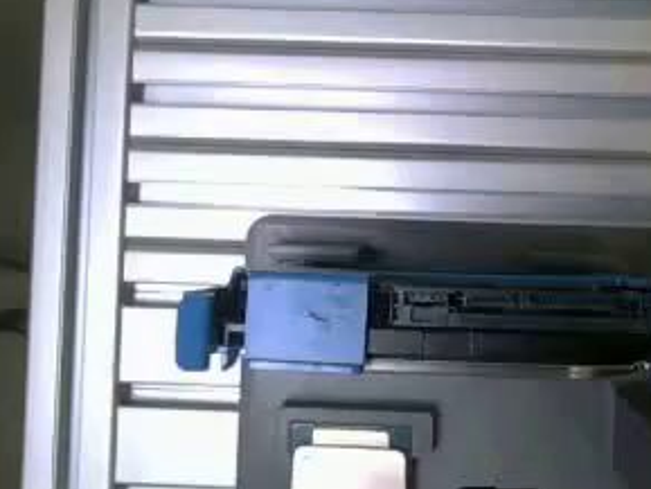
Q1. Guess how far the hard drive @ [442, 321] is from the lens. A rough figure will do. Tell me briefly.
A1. Somewhere near 194 mm.

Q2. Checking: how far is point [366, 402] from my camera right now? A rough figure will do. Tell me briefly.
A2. Looks like 347 mm.

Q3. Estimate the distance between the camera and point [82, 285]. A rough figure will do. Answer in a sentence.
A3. It's roughly 373 mm from the lens.

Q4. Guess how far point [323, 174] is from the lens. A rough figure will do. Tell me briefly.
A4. About 356 mm.

